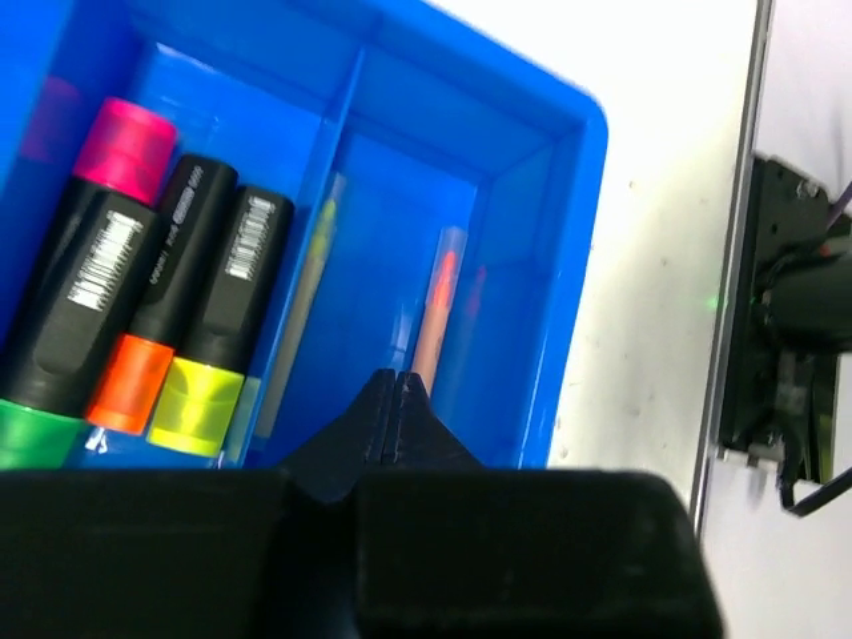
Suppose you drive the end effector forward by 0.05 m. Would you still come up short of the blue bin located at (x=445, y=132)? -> Yes
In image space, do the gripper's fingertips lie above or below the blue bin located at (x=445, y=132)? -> Below
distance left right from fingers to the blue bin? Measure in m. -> Right by 0.017 m
